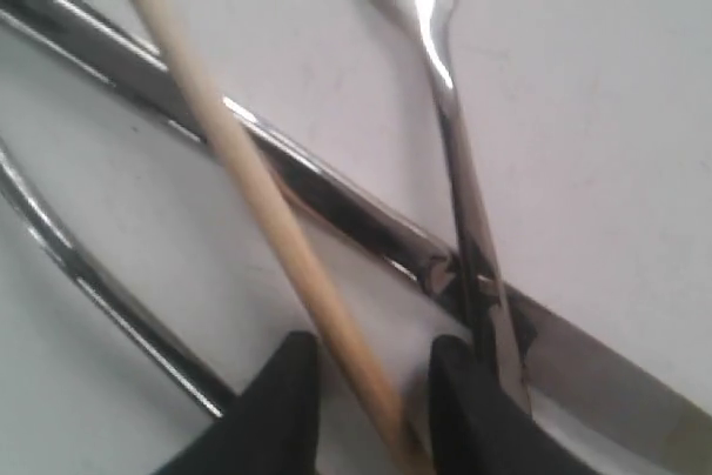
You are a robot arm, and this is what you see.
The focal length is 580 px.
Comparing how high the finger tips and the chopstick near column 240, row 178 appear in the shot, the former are lower.
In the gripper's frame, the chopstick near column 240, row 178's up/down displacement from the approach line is 1.8 in up.
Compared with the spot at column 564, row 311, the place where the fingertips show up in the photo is lower.
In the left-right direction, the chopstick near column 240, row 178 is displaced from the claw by 1.0 in left.
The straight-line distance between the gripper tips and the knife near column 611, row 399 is 2.1 in.
